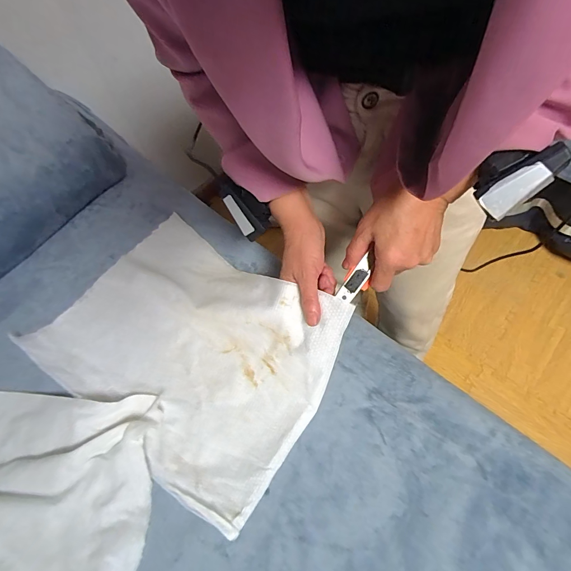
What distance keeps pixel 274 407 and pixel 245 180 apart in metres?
0.275

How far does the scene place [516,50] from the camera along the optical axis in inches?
6.07

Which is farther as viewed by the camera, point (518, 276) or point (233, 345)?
point (518, 276)

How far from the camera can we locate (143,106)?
1060 mm

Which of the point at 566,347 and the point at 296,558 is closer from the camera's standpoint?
the point at 296,558

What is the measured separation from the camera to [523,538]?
0.349 metres

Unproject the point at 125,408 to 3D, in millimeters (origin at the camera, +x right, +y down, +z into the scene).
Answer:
(-200, 153, 424)

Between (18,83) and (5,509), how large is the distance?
2.013 ft

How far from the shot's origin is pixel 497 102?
0.173 meters

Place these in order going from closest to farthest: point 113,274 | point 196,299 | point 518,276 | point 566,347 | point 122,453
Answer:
1. point 122,453
2. point 196,299
3. point 113,274
4. point 566,347
5. point 518,276

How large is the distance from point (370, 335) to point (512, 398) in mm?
768

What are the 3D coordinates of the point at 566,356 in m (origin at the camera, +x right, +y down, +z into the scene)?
(0.822, 0.207, 1.009)

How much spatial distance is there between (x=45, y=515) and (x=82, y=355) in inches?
7.25

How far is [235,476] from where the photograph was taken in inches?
15.44

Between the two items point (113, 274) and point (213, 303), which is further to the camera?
point (113, 274)

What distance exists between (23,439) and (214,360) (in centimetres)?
24.8

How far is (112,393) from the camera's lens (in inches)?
17.47

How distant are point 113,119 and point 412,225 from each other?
0.968 metres

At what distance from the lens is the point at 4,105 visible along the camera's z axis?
0.526 meters

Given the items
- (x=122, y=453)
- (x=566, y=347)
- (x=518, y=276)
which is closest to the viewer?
(x=122, y=453)

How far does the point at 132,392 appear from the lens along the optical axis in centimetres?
44.1

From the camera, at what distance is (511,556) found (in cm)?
34.3

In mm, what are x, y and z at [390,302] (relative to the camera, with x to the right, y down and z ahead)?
(196, 32, 639)
